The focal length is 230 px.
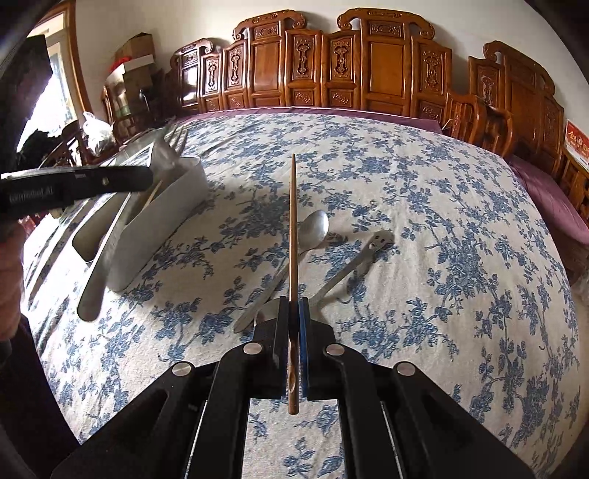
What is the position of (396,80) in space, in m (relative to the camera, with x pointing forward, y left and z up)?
(0.829, -0.525, 0.856)

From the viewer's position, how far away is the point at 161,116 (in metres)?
1.445

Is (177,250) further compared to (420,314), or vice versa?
(177,250)

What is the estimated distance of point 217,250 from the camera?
0.764 feet

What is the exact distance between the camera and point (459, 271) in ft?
0.598

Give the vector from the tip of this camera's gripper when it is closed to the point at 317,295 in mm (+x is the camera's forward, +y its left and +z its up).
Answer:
(54, -19, -2)

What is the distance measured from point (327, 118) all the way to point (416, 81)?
77.1 centimetres

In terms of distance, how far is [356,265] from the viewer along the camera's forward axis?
0.201 m

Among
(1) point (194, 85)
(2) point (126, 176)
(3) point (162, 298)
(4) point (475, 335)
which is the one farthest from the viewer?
(1) point (194, 85)

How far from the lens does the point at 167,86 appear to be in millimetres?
1376

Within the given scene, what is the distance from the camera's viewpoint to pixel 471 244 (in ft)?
0.668

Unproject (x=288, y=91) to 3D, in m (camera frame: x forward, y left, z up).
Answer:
(1.104, 0.028, 0.920)

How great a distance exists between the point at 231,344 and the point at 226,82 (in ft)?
5.418

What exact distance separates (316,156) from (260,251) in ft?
0.726

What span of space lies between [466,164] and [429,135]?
0.149 meters

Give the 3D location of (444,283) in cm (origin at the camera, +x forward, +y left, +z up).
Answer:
(17.6, -14.2, -3.3)

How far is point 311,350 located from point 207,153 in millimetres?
467

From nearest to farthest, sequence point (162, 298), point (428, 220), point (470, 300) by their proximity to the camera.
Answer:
point (470, 300) < point (162, 298) < point (428, 220)

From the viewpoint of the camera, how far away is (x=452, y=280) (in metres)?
0.177

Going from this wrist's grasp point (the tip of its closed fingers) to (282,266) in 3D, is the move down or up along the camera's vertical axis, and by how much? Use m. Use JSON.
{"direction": "up", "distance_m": 0.020}

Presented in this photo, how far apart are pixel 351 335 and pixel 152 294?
0.635 feet

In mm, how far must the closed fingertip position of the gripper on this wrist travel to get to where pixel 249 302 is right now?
70

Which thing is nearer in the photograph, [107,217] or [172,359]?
[172,359]

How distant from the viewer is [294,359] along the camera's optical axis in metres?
0.104

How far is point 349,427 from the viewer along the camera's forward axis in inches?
1.76

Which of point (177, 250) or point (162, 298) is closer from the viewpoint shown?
point (162, 298)

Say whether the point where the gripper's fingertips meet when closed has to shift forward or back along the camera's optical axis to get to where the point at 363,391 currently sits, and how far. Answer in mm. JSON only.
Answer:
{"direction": "back", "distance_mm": 72}
